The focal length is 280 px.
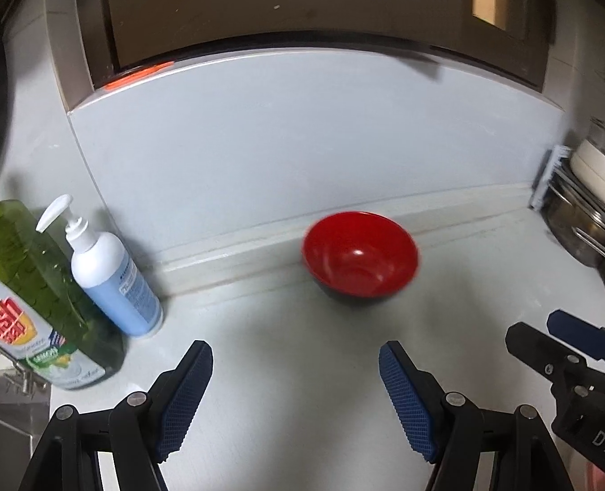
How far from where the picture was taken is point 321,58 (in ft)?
0.670

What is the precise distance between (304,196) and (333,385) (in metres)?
0.200

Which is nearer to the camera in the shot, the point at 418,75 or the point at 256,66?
the point at 256,66

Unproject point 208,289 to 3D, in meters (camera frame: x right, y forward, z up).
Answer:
(-0.116, 0.321, -0.053)

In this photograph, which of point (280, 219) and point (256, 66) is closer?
point (256, 66)

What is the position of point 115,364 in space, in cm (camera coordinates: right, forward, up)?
(-20.7, 23.1, -12.6)

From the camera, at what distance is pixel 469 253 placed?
359 millimetres

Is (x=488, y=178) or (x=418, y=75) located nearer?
(x=418, y=75)

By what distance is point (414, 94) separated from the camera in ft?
0.820

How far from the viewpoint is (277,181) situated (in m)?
0.279

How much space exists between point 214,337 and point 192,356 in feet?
0.655

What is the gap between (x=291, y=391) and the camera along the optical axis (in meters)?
0.232

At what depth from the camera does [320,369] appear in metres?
0.248

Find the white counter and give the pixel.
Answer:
(281, 327)

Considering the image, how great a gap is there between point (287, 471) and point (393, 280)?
0.716 ft

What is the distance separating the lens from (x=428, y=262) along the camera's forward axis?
1.136 feet

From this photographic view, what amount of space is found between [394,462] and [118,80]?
16.97 inches

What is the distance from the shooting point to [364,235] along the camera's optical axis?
0.320 meters
